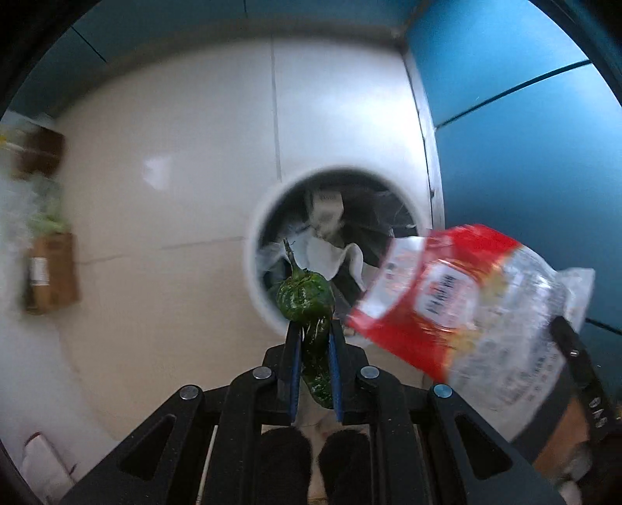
Q1. So is the dark green pepper at (307, 297) further from the camera than 9 inches, would you say?
A. Yes B. No
A1. B

Q2. How far off is the point at (240, 382) from whoever took this picture?
A. 1.8 inches B. 1.2 inches C. 2.8 inches
A2. C

Q3. Of the round white trash bin at (257, 248) and the point at (447, 81), which is a longer way from the camera?
A. the round white trash bin at (257, 248) B. the point at (447, 81)
A3. B

Q4. Between the round white trash bin at (257, 248) and the dark green pepper at (307, 297), how far is it?
A. 12.8 inches B. 6.4 inches
A4. B

Q5. Does the point at (114, 221) lie farther from the camera than the point at (482, 196)?
A. Yes B. No
A5. A

Q6. Is the point at (306, 176) located more distant from the camera compared to the point at (233, 348)?
A. No B. Yes
A6. A

